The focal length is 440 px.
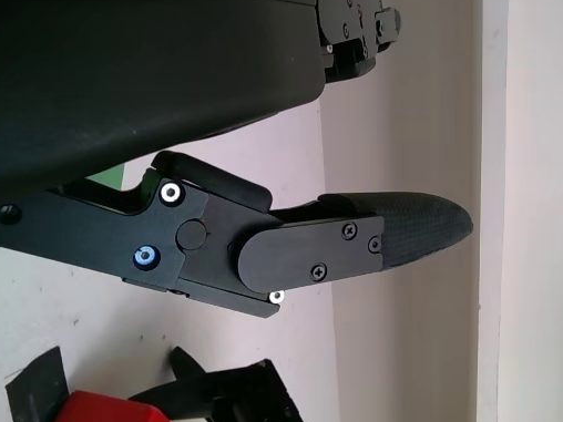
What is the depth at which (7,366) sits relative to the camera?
0.595 ft

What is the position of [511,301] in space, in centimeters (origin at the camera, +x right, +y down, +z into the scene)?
(34.6, 13.7, 65.2)

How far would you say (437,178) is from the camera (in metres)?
0.60

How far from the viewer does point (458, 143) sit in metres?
0.58

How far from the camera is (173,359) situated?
11.11 inches

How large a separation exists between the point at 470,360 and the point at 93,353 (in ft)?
1.97

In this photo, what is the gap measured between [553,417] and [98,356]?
74.5cm

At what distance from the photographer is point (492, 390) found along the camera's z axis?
0.67 m

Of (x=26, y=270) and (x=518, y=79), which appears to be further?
(x=518, y=79)

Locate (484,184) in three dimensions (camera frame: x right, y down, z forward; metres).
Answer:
(0.274, -0.036, 0.579)

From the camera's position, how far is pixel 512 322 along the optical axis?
66.2 centimetres

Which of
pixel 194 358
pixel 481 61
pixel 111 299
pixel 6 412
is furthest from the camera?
pixel 481 61

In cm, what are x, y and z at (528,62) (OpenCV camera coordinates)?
(32.0, -19.3, 54.8)

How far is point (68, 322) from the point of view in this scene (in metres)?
0.21

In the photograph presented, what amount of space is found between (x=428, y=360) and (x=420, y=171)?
0.30m

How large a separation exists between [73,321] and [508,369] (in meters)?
0.69

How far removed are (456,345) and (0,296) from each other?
0.64 meters

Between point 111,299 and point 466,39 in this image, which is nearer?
point 111,299

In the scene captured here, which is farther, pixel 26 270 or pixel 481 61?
pixel 481 61

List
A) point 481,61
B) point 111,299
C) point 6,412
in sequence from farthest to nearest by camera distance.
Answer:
1. point 481,61
2. point 111,299
3. point 6,412

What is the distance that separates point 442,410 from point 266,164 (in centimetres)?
52.4

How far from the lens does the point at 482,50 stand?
1.739 feet

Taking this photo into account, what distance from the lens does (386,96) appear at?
589 mm
